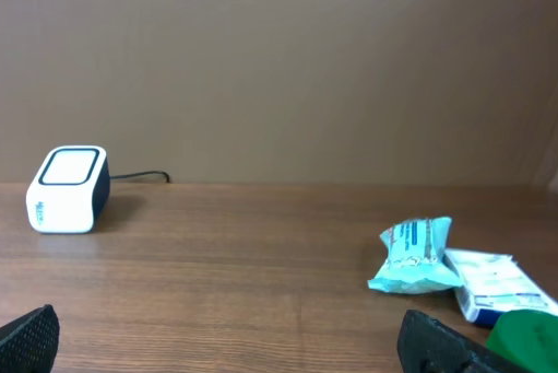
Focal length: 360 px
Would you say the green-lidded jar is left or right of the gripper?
Right
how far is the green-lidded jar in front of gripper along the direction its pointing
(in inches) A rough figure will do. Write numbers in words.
Four inches
